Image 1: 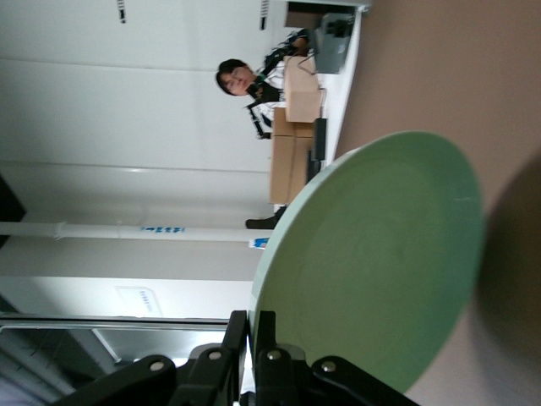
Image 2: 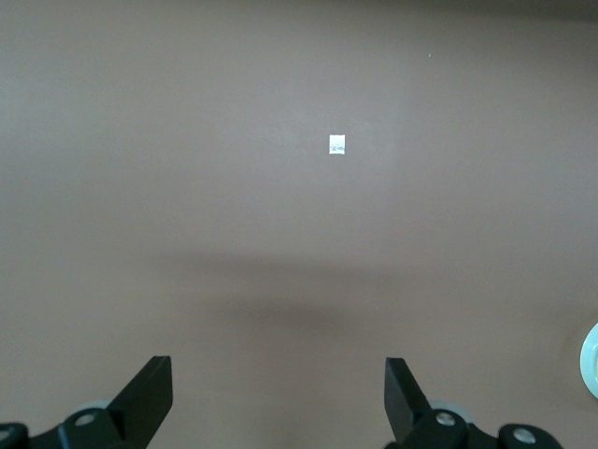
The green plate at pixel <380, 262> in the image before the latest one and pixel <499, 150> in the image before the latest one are 11cm apart.
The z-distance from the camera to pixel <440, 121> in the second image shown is 56cm.
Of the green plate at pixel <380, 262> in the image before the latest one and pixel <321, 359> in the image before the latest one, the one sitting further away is the green plate at pixel <380, 262> in the image before the latest one.
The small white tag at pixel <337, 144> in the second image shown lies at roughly 57cm from the camera.
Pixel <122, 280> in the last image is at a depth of 60cm.
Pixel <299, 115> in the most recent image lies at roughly 56cm from the camera.
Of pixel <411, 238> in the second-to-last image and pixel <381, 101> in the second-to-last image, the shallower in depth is pixel <411, 238> in the second-to-last image.
